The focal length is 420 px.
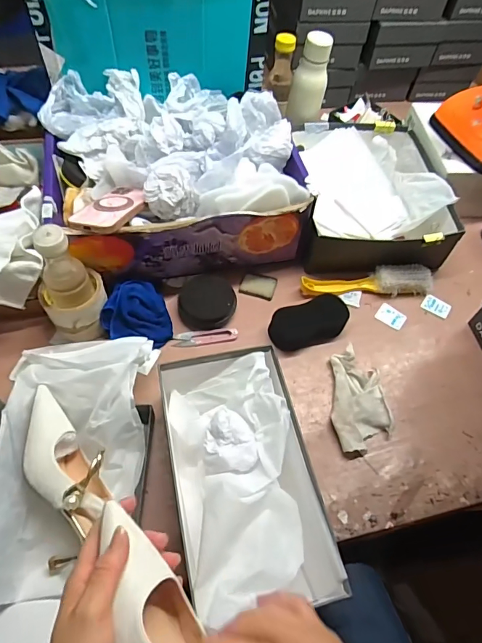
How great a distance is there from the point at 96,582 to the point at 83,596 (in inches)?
0.44

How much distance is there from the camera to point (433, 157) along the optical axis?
0.789 m

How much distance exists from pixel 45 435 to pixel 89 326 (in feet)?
0.601

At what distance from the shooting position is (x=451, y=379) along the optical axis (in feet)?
2.191

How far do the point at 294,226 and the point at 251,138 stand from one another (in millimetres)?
152

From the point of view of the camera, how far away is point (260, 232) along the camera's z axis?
67.1 centimetres

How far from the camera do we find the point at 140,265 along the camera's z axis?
26.70 inches

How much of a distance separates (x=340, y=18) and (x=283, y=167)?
42.9 centimetres

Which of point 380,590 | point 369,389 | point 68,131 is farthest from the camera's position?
point 68,131

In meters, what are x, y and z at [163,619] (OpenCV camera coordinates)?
(-0.065, 0.249, 0.353)

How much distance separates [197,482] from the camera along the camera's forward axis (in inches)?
21.28

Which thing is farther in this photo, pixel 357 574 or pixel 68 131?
pixel 68 131

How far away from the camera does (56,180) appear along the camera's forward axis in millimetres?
647

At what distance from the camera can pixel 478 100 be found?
74.9cm

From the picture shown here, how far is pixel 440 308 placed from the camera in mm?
723

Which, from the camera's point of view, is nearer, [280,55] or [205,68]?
[205,68]

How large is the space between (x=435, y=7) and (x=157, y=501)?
1.075 m

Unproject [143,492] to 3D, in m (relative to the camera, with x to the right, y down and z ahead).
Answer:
(-0.126, 0.220, 0.543)

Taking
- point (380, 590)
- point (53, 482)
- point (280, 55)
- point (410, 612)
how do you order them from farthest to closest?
point (410, 612) → point (280, 55) → point (380, 590) → point (53, 482)

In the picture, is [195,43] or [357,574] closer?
[357,574]

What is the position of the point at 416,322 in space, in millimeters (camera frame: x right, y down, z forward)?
(294, 2, 709)

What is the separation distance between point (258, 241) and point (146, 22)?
0.373 metres

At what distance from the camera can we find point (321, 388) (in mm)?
636
